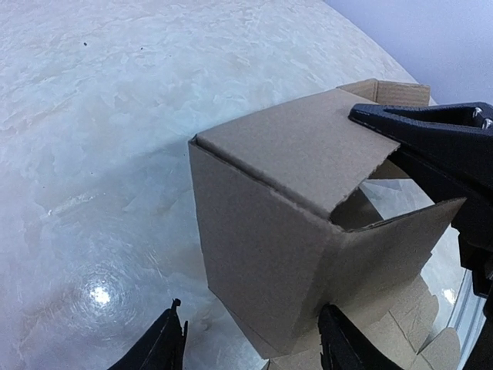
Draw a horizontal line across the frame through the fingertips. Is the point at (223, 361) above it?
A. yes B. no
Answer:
B
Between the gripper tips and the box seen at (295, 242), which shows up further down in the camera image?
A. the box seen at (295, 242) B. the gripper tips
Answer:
B
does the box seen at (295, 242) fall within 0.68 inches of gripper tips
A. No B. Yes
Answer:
A
